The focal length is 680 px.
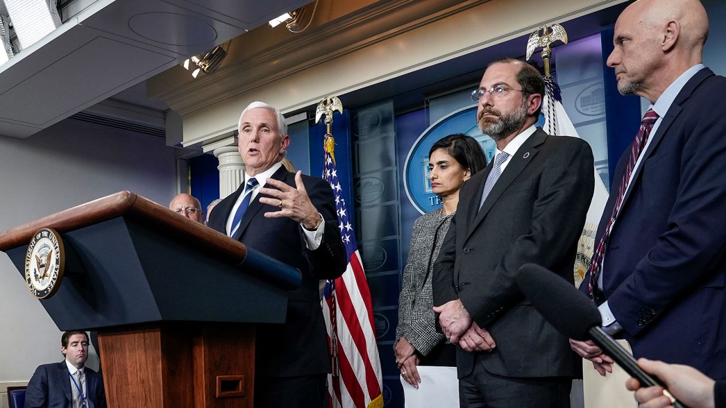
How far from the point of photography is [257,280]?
1.69 meters

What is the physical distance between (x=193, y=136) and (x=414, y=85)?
7.70 feet

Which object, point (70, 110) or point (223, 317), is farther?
point (70, 110)

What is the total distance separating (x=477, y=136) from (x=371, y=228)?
1.10m

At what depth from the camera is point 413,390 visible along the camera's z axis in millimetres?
2979

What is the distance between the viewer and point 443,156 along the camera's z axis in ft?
12.0

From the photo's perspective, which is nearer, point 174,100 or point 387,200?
point 387,200

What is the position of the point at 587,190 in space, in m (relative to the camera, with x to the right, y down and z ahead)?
(0.68, -0.04, 2.04)

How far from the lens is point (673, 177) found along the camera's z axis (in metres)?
1.56

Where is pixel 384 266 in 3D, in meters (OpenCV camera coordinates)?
(0.16, 0.47, 5.12)

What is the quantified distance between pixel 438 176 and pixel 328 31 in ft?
6.49

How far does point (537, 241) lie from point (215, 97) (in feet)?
15.3

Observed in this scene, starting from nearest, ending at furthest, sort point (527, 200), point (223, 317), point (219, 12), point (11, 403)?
point (223, 317)
point (527, 200)
point (219, 12)
point (11, 403)

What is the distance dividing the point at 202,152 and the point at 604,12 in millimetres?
5041

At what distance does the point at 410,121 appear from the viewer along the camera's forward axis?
5320 millimetres

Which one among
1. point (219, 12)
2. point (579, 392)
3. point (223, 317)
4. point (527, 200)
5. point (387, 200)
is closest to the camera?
point (223, 317)

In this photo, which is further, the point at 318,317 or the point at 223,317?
the point at 318,317

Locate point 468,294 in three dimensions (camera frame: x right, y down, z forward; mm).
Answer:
(306, 265, 1973)

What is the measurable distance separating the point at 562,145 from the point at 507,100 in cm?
26

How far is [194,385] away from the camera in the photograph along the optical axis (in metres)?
1.56

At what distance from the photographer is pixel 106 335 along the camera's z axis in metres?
1.62

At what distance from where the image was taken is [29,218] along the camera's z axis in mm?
6906

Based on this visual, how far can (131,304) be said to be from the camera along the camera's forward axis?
145 cm
